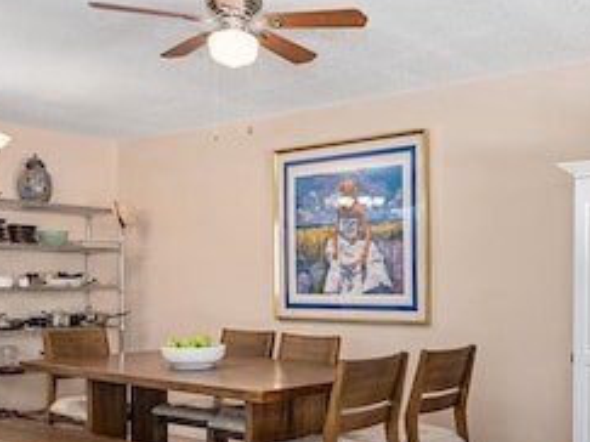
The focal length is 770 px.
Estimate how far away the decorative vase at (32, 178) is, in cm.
585.5
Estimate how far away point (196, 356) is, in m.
3.963
